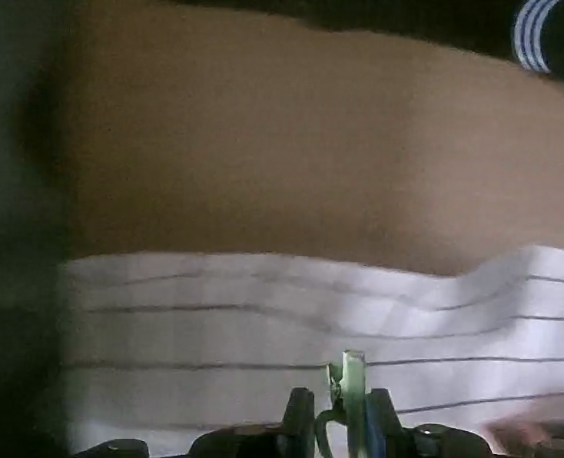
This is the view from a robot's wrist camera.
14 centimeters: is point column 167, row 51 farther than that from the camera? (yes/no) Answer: yes
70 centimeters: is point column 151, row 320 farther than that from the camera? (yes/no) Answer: no
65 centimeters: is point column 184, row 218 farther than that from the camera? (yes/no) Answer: no
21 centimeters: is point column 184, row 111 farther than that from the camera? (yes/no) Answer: yes
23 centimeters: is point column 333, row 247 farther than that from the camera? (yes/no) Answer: yes
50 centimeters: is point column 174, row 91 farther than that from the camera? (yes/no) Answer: no
